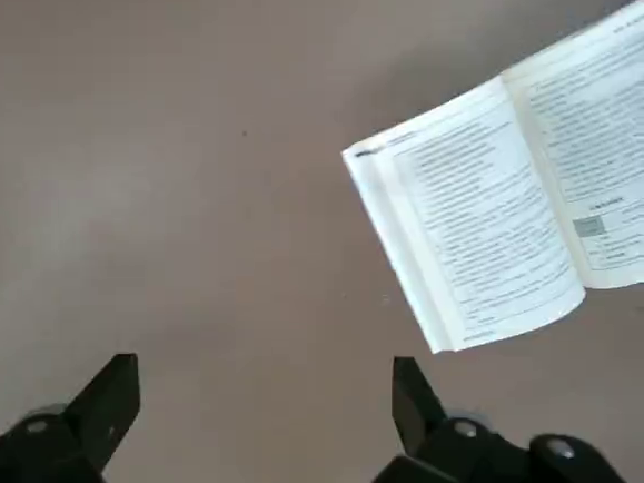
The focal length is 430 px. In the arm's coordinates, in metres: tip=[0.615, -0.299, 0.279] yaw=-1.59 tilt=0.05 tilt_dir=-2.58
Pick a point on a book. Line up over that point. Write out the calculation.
Book: at (503, 198)
Where the gripper would land: (280, 226)
Offset right in the picture ≈ 0.204 m
Offset up in the picture ≈ 0.031 m
Picture right, in the arm's axes = (cos(yaw), sin(yaw)) = (cos(-1.59), sin(-1.59)) = (-0.019, -1.000)
Picture up, in the arm's axes = (-sin(yaw), cos(yaw)) = (1.000, -0.019)
Move = offset right × picture right + offset up × picture up = 0.204 × (-0.019, -1.000) + 0.031 × (1.000, -0.019) = (0.027, -0.205) m
Goal = tip + move = (0.615, -0.299) + (0.027, -0.205) = (0.642, -0.504) m
Distance to move = √(0.027² + (-0.205)²) = 0.207 m
Lined up to begin with (within 0.02 m)? 0.207 ≥ 0.02, so no
